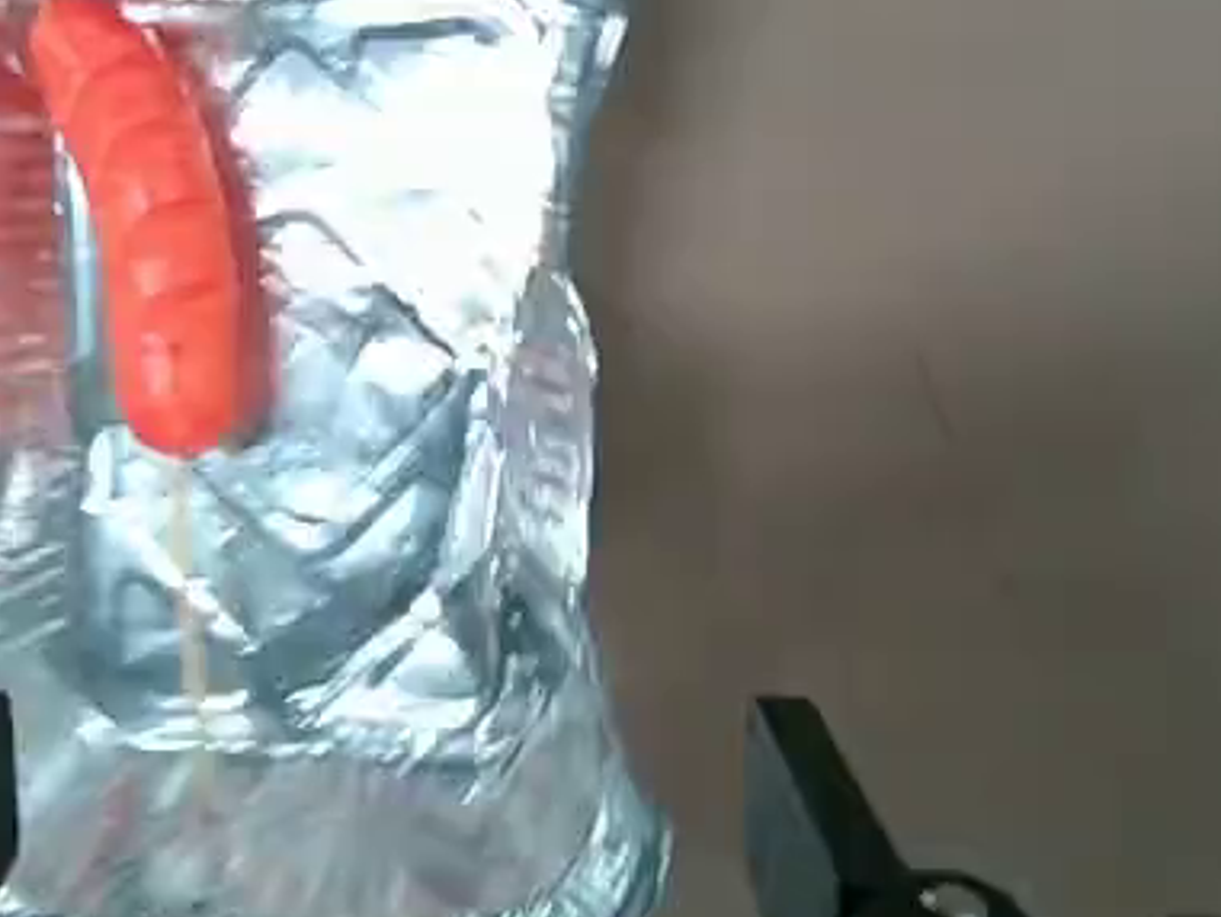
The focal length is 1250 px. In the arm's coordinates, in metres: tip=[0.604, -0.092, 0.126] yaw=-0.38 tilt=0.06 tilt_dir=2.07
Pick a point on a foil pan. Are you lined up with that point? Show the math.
Foil pan: at (389, 482)
Where the gripper would land: (446, 506)
Offset right in the picture ~ -0.012 m
Offset up in the picture ~ 0.004 m
Picture right, in the arm's axes = (cos(yaw), sin(yaw)) = (cos(-0.38), sin(-0.38)) = (0.929, -0.371)
Picture up, in the arm's axes = (-sin(yaw), cos(yaw)) = (0.371, 0.929)
Move = offset right * picture right + offset up * picture up = -0.012 * (0.929, -0.371) + 0.004 * (0.371, 0.929) = (-0.010, 0.008) m
Goal = tip + move = (0.604, -0.092) + (-0.010, 0.008) = (0.594, -0.084) m
Distance to move = sqrt((-0.010)**2 + 0.008**2) = 0.013 m
Lined up (within 0.02 m)? 0.013 < 0.02, so yes
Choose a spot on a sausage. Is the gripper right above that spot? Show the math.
Sausage: at (165, 232)
Where the gripper would land: (446, 506)
Offset right in the picture ~ -0.059 m
Offset up in the picture ~ 0.057 m
Picture right, in the arm's axes = (cos(yaw), sin(yaw)) = (cos(-0.38), sin(-0.38)) = (0.929, -0.371)
Picture up, in the arm's axes = (-sin(yaw), cos(yaw)) = (0.371, 0.929)
Move = offset right * picture right + offset up * picture up = -0.059 * (0.929, -0.371) + 0.057 * (0.371, 0.929) = (-0.034, 0.075) m
Goal = tip + move = (0.604, -0.092) + (-0.034, 0.075) = (0.570, -0.017) m
Distance to move = sqrt((-0.034)**2 + 0.075**2) = 0.082 m
Lined up (within 0.02 m)? 0.082 >= 0.02, so no
